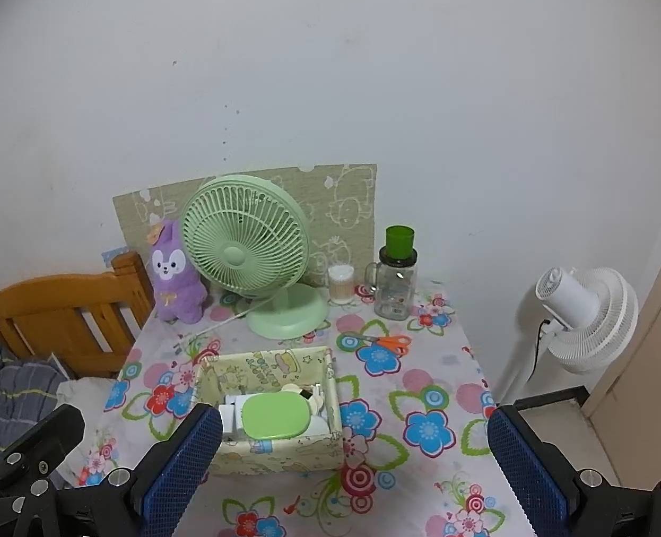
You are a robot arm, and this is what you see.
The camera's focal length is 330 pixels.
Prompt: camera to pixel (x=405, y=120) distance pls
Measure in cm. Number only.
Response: 59

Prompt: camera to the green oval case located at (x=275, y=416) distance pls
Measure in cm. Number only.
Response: 39

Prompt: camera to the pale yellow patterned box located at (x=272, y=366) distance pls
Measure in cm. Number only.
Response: 47

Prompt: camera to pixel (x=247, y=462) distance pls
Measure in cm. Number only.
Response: 35

